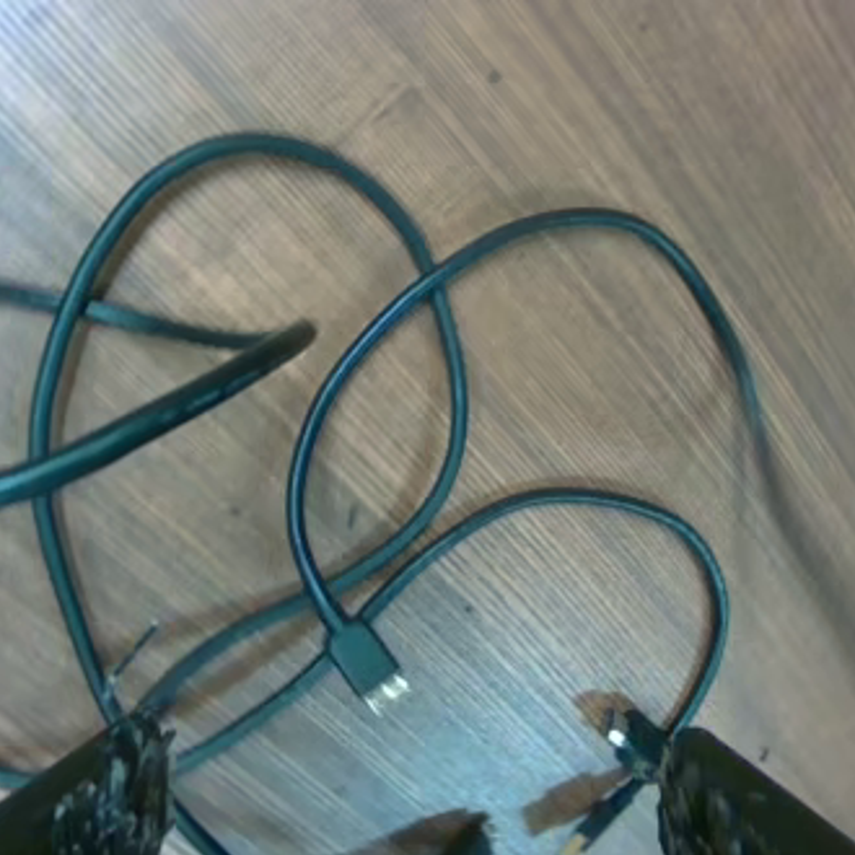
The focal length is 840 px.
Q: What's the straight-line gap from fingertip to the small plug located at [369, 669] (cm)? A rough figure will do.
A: Approximately 19 cm
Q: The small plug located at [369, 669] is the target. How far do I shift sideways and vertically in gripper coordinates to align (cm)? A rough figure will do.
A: 2 cm to the left, 11 cm down
